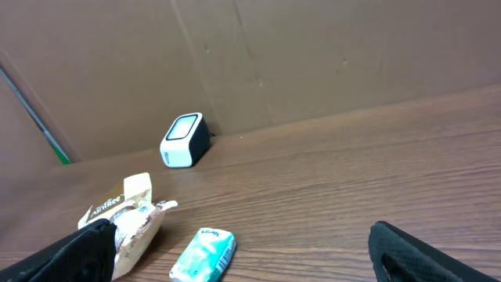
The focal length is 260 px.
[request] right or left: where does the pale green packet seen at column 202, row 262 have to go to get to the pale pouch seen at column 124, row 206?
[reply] Left
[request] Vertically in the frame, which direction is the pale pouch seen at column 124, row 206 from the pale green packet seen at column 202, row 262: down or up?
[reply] Up
